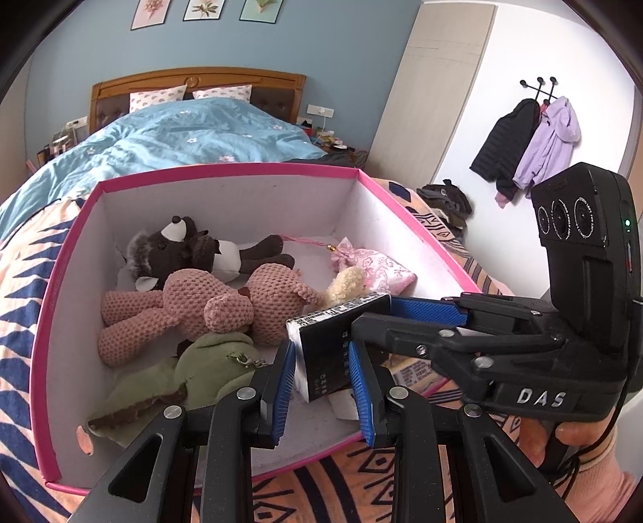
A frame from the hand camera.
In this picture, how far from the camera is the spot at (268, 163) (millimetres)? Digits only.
220

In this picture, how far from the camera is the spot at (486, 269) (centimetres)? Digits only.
135.7

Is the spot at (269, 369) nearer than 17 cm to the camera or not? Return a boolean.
true

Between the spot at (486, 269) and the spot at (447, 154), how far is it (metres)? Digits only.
0.870

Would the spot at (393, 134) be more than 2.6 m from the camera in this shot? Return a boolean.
false

